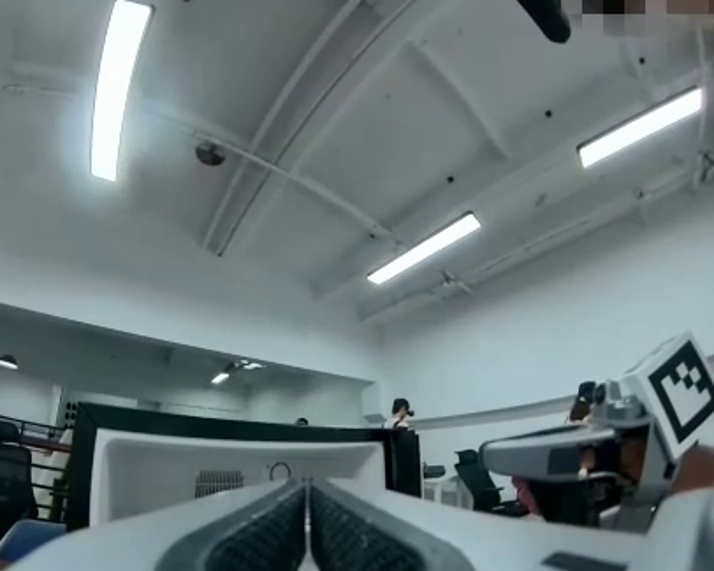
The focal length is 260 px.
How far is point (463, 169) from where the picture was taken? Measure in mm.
About 2534 mm from the camera.
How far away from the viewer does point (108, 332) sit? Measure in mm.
1850 mm.
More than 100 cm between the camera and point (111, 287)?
Yes.
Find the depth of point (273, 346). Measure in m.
3.005 m, roughly.
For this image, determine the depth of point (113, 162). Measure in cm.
It's 127.2 cm away.
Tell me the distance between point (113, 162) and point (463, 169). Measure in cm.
Roughly 281.6 cm.
